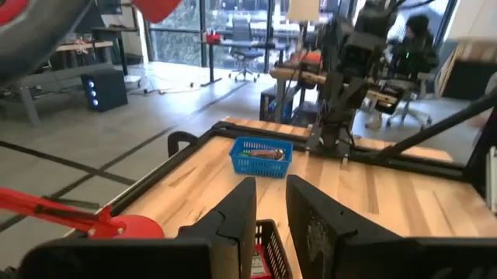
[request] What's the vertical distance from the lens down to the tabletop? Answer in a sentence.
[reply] It's 36.5 centimetres up.
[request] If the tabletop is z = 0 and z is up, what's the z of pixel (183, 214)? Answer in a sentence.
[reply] Its height is 0.0 centimetres.
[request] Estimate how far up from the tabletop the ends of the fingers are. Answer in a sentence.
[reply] The tips are 29.8 centimetres up.
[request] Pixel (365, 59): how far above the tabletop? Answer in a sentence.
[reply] Its height is 30.4 centimetres.
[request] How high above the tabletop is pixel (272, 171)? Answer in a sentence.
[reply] Its height is 1.9 centimetres.
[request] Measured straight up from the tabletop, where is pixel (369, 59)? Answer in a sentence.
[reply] It's 30.4 centimetres up.
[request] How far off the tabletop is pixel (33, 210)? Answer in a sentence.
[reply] Its height is 13.7 centimetres.
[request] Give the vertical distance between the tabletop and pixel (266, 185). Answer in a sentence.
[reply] Its height is 0.0 centimetres.
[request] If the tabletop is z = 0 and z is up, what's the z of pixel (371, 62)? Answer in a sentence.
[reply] It's 29.8 centimetres up.
